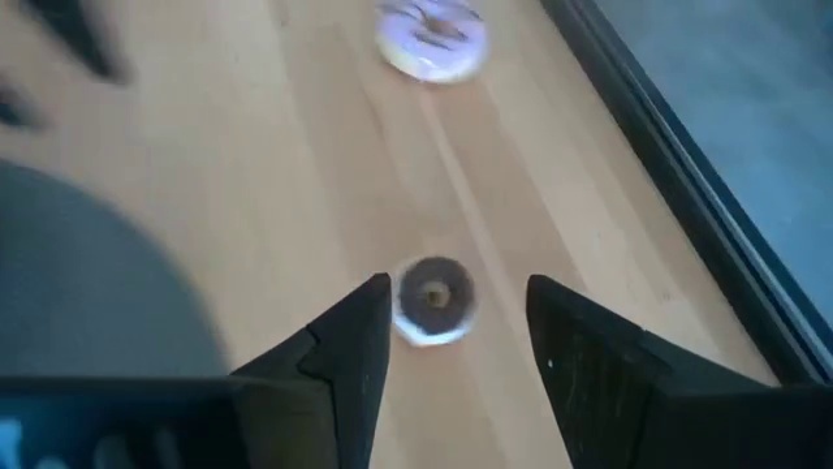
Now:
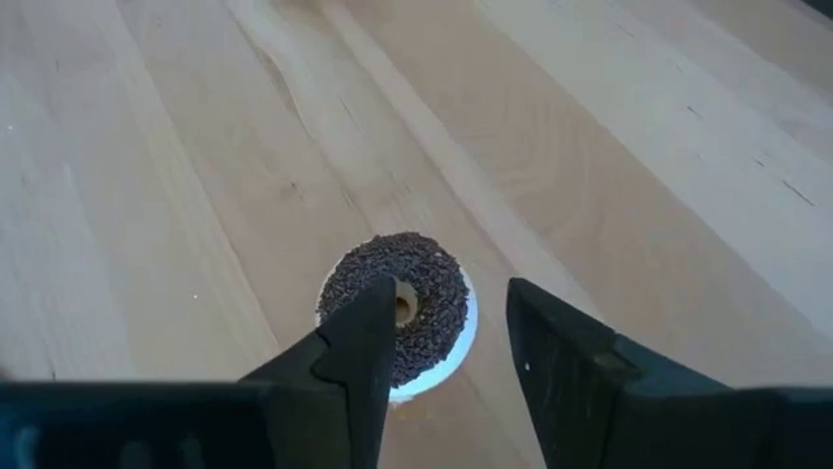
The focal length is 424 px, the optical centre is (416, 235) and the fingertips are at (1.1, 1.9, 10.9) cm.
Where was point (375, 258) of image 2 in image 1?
[431, 265]
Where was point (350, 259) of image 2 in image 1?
[418, 261]
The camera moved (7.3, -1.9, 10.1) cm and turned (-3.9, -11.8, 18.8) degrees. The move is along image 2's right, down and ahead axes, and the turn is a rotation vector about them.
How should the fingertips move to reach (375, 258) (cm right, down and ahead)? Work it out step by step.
Match in image 1: (431, 265)
Lens distortion: small
Corrected for the turn = (431, 265) rotated by (3.9, 11.8, -18.8) degrees = (523, 216)
Parallax in x = 523 − 375 = 148 px
Pixels from centre = 523 − 416 = 107 px
Depth = (focal length × move right − pixels from centre × move ahead) ÷ parallax = (424 × 7.3 − 107 × 10.1) ÷ 148 = (3095.2 − 1080.7) ÷ 148 = 2014.5 ÷ 148 = 13.6 cm
Right of the camera = (x − centre x) × depth ÷ focal length = (375 − 416) × 13.6 ÷ 424 = -1.3 cm
Down from the camera = (y − centre y) × depth ÷ focal length = (258 − 235) × 13.6 ÷ 424 = 0.7 cm
From the fingertips = (right, down, depth) − fingertips = (-1.3, 0.7, 13.6) − (1.1, 1.9, 10.9) = (-2.4, -1.2, 2.7) cm
Would the fingertips close on that exact spot? no
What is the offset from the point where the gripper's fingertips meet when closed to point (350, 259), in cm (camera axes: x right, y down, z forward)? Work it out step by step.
Match in image 1: (418, 261)
Lens distortion: small
Corrected for the turn = (418, 261) rotated by (3.9, 11.8, -18.8) degrees = (509, 216)
Parallax in x = 509 − 350 = 159 px
Pixels from centre = 509 − 416 = 93 px
Depth = (focal length × move right − pixels from centre × move ahead) ÷ parallax = (424 × 7.3 − 93 × 10.1) ÷ 159 = (3095.2 − 939.3) ÷ 159 = 2155.9 ÷ 159 = 13.6 cm
Right of the camera = (x − centre x) × depth ÷ focal length = (350 − 416) × 13.6 ÷ 424 = -2.1 cm
Down from the camera = (y − centre y) × depth ÷ focal length = (259 − 235) × 13.6 ÷ 424 = 0.8 cm
From the fingertips = (right, down, depth) − fingertips = (-2.1, 0.8, 13.6) − (1.1, 1.9, 10.9) = (-3.2, -1.1, 2.7) cm
Would the fingertips close on that exact spot? no
